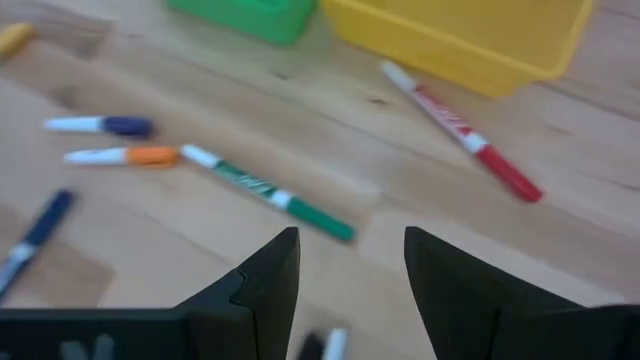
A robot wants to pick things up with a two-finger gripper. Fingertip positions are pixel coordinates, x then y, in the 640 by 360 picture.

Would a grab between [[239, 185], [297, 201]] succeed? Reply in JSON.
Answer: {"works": false, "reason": "too_narrow"}

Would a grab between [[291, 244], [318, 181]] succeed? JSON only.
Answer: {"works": true}

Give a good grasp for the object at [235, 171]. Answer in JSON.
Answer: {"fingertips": [[253, 211], [276, 169]]}

